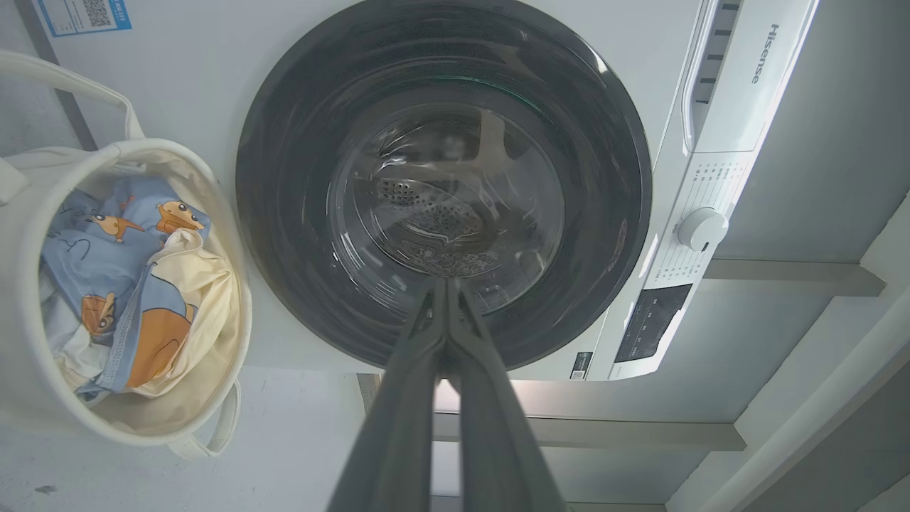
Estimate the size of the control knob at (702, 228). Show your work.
True span: about 5.2 cm
Opposite edges: (690, 248), (715, 210)
Apparent span = sqrt((715 - 690)^2 + (248 - 210)^2) = 45 px
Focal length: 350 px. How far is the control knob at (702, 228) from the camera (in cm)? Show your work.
Distance = focal length * true span / apparent span = 350 * 5.2 / 45 = 40.4 cm
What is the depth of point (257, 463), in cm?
89.6
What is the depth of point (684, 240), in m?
0.43
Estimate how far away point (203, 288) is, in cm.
41.9
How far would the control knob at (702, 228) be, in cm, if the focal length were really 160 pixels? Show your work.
Distance = focal length * true span / apparent span = 160 * 5.2 / 45 = 18.5 cm
